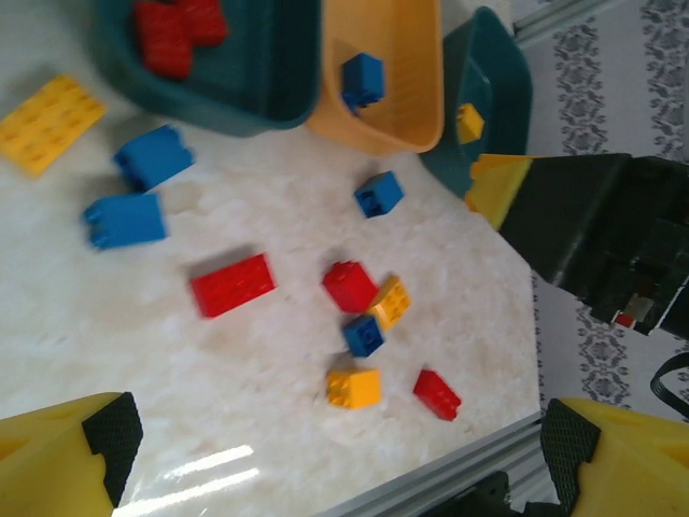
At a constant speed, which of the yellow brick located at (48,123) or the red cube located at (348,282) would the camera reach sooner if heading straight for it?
the yellow brick

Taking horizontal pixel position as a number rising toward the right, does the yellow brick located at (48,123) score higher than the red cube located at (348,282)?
no

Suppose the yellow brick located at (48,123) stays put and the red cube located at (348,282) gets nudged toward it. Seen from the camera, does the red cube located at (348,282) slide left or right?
left

